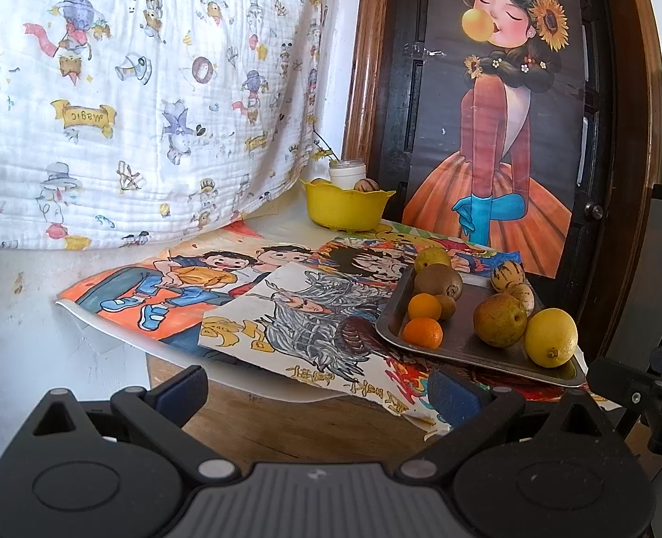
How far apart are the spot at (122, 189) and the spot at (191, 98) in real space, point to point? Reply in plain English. distance from the spot at (122, 189) to the spot at (191, 98) is roughly 0.138 m
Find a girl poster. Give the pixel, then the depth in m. (501, 125), 0.945 m
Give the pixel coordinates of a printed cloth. (129, 102)
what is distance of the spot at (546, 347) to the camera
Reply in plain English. The depth at the spot at (546, 347) is 0.253 m.
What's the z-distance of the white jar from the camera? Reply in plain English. In this image, the depth of the white jar is roughly 0.712 m.
